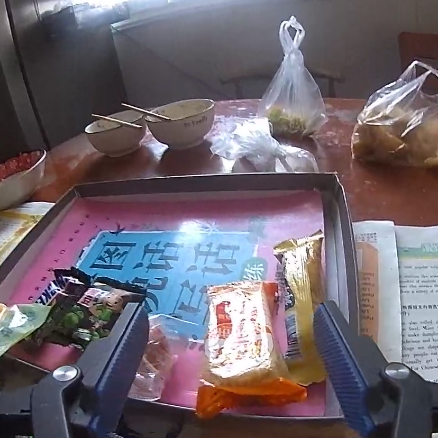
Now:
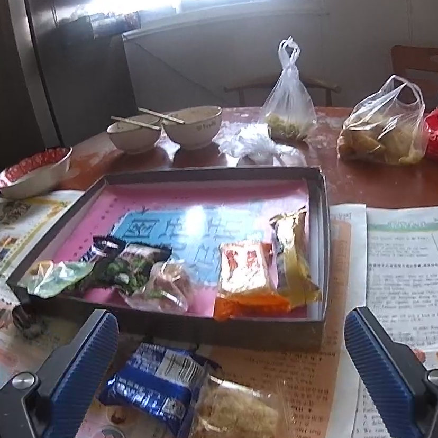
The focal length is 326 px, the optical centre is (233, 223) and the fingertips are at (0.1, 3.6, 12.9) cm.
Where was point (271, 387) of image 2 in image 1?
out of view
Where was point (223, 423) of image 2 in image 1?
out of view
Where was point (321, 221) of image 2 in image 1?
[341, 247]
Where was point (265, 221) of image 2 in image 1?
[268, 249]
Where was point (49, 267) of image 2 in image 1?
[1, 312]
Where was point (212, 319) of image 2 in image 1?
[196, 413]
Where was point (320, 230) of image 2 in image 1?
[339, 260]
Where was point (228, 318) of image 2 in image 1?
[217, 413]
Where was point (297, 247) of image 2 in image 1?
[313, 295]
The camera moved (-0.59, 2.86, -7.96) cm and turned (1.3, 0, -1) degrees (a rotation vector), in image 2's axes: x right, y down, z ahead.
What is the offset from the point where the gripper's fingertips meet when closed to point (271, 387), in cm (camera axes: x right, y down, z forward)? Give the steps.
Match in image 1: out of view, so can't triangulate
Estimated depth ~ 20.4 cm
Right of the camera ~ 2.7 cm
Down from the camera ~ 11.3 cm
Offset = (right, down, depth) - fingertips = (2.7, 11.3, 20.4) - (0.1, 3.6, 12.9) = (2.6, 7.7, 7.5) cm
Between the fingers? no
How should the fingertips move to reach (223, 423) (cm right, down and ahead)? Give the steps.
Match in image 1: out of view, so can't triangulate
Estimated depth ~ 16.1 cm
Right of the camera ~ -0.6 cm
Down from the camera ~ 11.4 cm
Offset = (right, down, depth) - fingertips = (-0.6, 11.4, 16.1) - (0.1, 3.6, 12.9) = (-0.7, 7.8, 3.2) cm
Between the fingers? no
